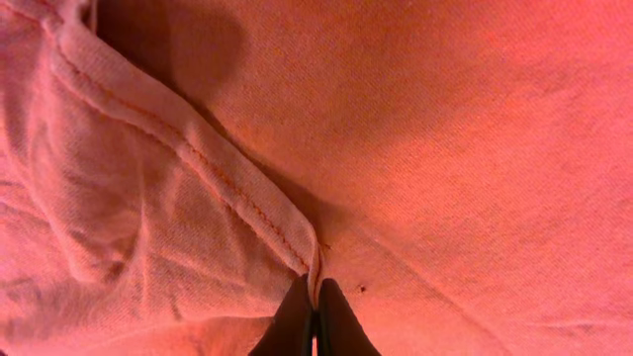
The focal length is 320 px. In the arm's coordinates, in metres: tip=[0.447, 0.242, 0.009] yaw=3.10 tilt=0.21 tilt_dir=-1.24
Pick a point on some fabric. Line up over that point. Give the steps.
Fabric: at (377, 144)
Going straight down, the gripper lands at: (315, 276)
Offset right in the picture ≈ 0.018 m
Offset up in the picture ≈ 0.043 m
Picture right, in the arm's axes = (cos(yaw), sin(yaw)) = (cos(3.10), sin(3.10)) = (-0.999, 0.042)
Picture up, in the arm's axes = (-sin(yaw), cos(yaw)) = (-0.042, -0.999)
Move = offset right × picture right + offset up × picture up = 0.018 × (-0.999, 0.042) + 0.043 × (-0.042, -0.999) = (-0.020, -0.042) m
Goal = tip + move = (0.447, 0.242) + (-0.020, -0.042) = (0.427, 0.200) m
Distance to move = √((-0.020)² + (-0.042)²) = 0.047 m
Lined up to begin with (within 0.02 m)? 0.047 ≥ 0.02, so no
